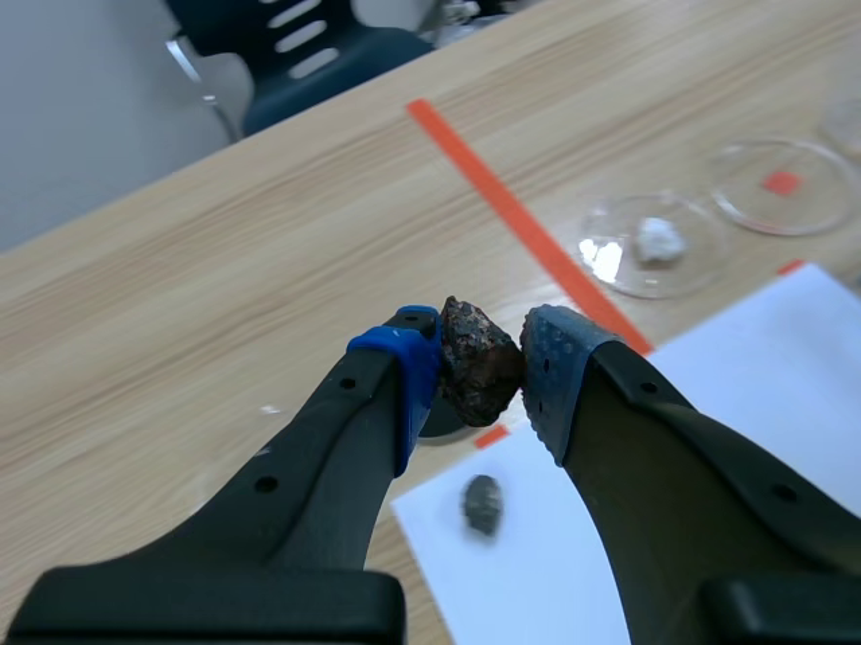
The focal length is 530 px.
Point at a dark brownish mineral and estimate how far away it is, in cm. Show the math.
Position in the image: (482, 362)
Edges: (443, 362), (523, 362)
Apparent size = 523 - 443 = 80 px
Real size ≈ 2.0 cm
Depth = focal length · real size / apparent size = 530 · 2.0 / 80 = 13.2 cm
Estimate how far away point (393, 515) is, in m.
0.286
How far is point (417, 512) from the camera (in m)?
0.284
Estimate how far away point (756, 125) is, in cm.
39.3
